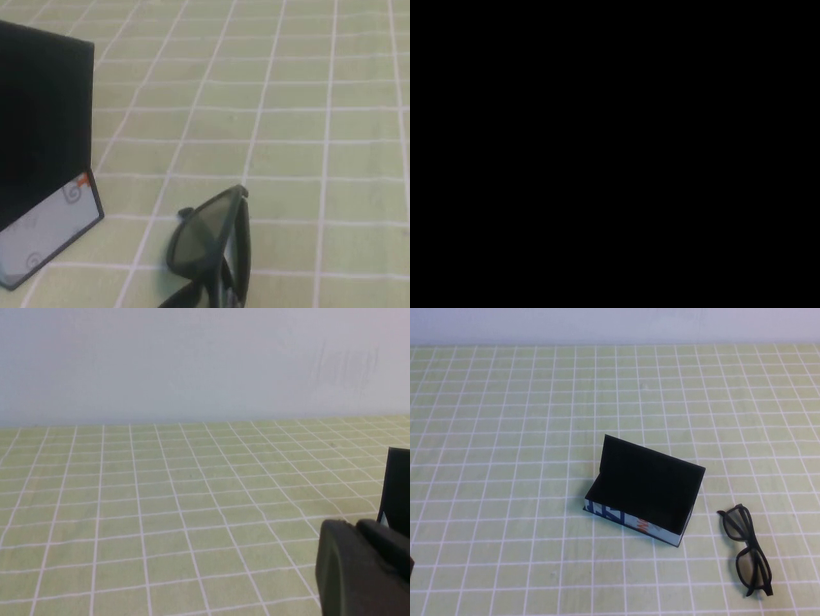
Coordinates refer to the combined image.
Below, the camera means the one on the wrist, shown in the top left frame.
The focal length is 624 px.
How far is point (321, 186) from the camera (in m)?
0.391
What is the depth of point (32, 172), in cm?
34.8
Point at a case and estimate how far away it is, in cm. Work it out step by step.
Pixel: (7, 176)
Edges: (14, 24), (14, 288)
Size in pixels = 288 - 24 = 264 px
Actual size ≈ 14.3 cm
Distance = focal length · actual size / size in pixels = 624 · 14.3 / 264 = 33.8 cm
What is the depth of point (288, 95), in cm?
48.4
